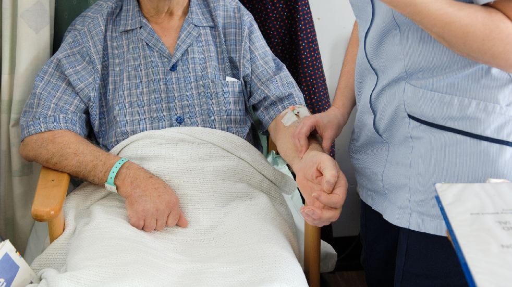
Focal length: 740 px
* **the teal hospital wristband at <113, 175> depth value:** 171.1 centimeters
